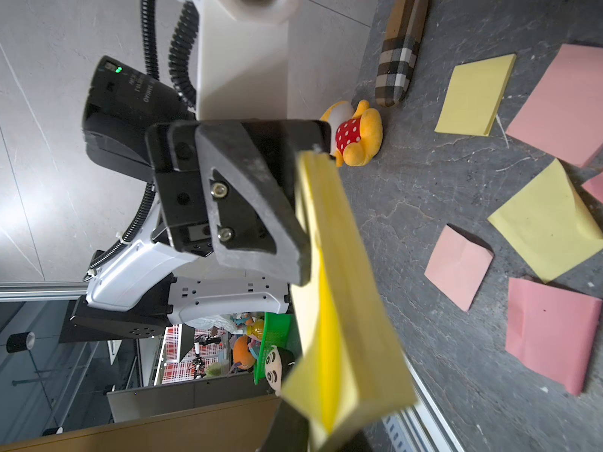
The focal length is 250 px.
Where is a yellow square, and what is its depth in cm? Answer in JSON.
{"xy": [545, 223], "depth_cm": 23.5}
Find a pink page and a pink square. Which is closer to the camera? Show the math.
Pink page: at (595, 83), depth: about 20.9 cm
Pink square: at (459, 261), depth: about 31.0 cm
Depths: 20.9 < 31.0
Answer: pink page
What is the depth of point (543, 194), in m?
0.237
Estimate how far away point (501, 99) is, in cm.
27.9
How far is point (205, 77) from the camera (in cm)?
11.4
